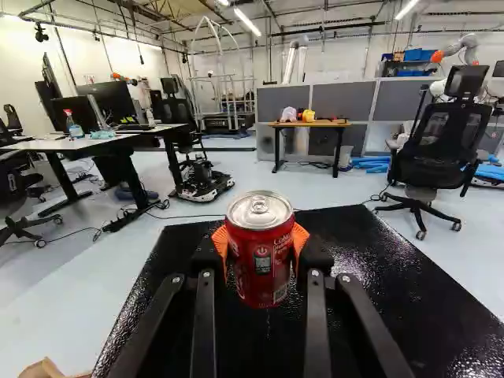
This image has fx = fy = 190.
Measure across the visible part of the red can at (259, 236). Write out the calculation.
True span ≈ 11.6 cm
Edges: (259, 190), (259, 307)
Apparent span = 307 - 190 = 117 px
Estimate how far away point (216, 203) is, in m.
2.118
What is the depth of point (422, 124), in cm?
132.8
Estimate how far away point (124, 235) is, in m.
1.671
